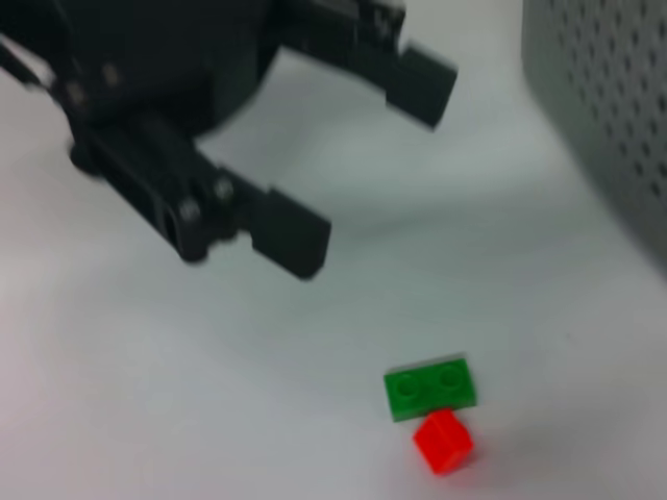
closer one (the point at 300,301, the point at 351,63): the point at 351,63
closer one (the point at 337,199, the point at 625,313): the point at 625,313
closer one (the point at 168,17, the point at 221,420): the point at 168,17
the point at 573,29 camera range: 235mm
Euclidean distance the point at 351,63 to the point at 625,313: 142mm
